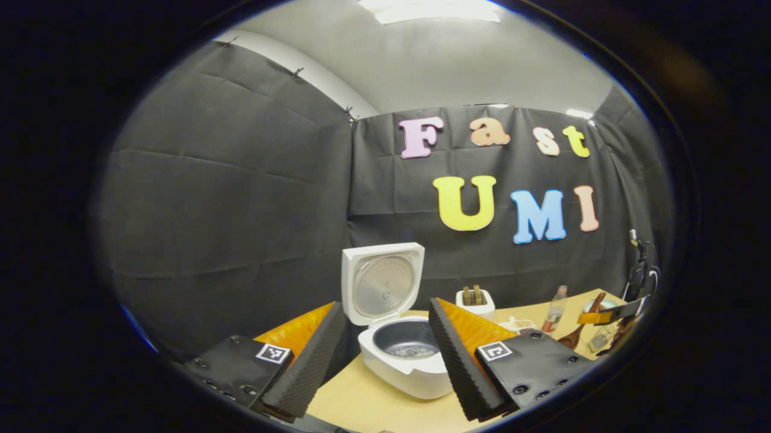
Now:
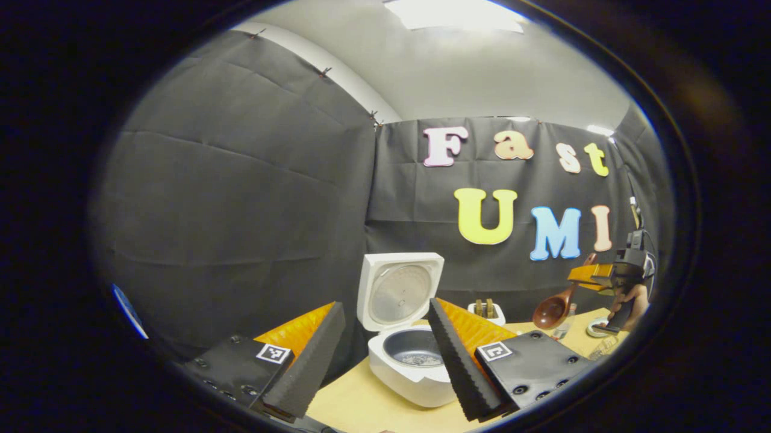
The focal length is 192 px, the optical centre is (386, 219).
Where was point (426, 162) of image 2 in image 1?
[404, 154]
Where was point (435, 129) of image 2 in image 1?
[411, 121]
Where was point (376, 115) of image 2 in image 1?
[351, 110]
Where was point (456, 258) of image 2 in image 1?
[440, 246]
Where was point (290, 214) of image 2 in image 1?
[271, 216]
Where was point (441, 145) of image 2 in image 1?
[417, 136]
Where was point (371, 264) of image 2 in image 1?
[349, 258]
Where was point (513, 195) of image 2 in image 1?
[492, 180]
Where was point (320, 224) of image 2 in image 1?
[302, 223]
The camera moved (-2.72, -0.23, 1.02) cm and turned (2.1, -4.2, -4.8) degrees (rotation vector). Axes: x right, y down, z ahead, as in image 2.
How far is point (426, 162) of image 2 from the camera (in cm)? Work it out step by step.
Same point in image 1: (404, 154)
Lens distortion: too large to triangulate
Depth by eye ~ 114.3 cm
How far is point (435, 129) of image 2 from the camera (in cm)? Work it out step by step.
Same point in image 1: (411, 121)
Lens distortion: too large to triangulate
Depth by eye ~ 118.3 cm
